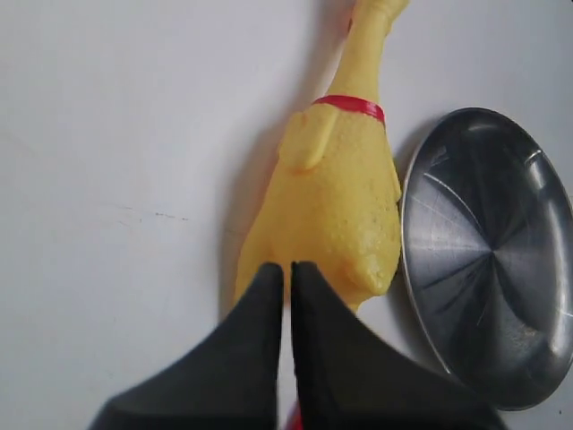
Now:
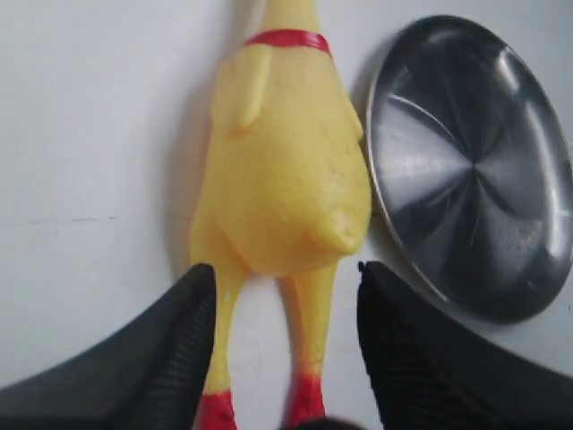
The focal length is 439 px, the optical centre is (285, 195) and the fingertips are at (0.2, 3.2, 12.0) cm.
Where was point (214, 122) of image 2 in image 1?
[280, 160]
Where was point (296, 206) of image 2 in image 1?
[339, 243]
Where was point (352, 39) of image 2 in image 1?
[401, 115]
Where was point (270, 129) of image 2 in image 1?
[328, 175]
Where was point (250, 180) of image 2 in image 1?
[304, 213]
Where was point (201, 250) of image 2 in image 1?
[249, 263]
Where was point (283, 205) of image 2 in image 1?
[329, 240]
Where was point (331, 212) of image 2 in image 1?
[367, 255]
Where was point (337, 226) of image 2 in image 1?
[370, 267]
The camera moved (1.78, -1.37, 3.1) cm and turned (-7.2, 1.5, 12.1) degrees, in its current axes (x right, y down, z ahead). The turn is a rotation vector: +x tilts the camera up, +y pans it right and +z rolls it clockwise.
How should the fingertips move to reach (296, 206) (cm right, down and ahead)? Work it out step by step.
Match in image 1: (339, 243)
Lens distortion: small
With the camera's turn undone = (339, 243) rotated by (7.2, -1.5, -12.1) degrees = (330, 177)
Parallax in x = 330 - 296 = 34 px
Pixels from centre = 330 - 285 = 45 px
Depth = (focal length * move right - pixels from centre * move ahead) / parallax = (439 * 1.78 - 45 * 3.1) / 34 = (781.42 - 139.5) / 34 = 641.92 / 34 = 18.9 cm
Right of the camera = (x - centre x) * depth / focal length = (296 - 285) * 18.9 / 439 = 0.5 cm
Down from the camera = (y - centre y) * depth / focal length = (206 - 195) * 18.9 / 439 = 0.5 cm
From the fingertips = (right, down, depth) - fingertips = (0.5, 0.5, 18.9) - (0.2, 3.2, 12.0) = (0.3, -2.7, 6.9) cm
If I closed now, would that point be between the fingertips? no
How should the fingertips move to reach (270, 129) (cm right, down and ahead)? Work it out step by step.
Match in image 1: (328, 175)
Lens distortion: small
With the camera's turn undone = (328, 175) rotated by (7.2, -1.5, -12.1) degrees = (306, 112)
Parallax in x = 306 - 270 = 36 px
Pixels from centre = 306 - 285 = 21 px
Depth = (focal length * move right - pixels from centre * move ahead) / parallax = (439 * 1.78 - 21 * 3.1) / 36 = (781.42 - 65.1) / 36 = 716.32 / 36 = 19.9 cm
Right of the camera = (x - centre x) * depth / focal length = (270 - 285) * 19.9 / 439 = -0.7 cm
Down from the camera = (y - centre y) * depth / focal length = (129 - 195) * 19.9 / 439 = -3.0 cm
From the fingertips = (right, down, depth) - fingertips = (-0.7, -3.0, 19.9) - (0.2, 3.2, 12.0) = (-0.9, -6.2, 7.9) cm
If I closed now, would that point be between the fingertips? no
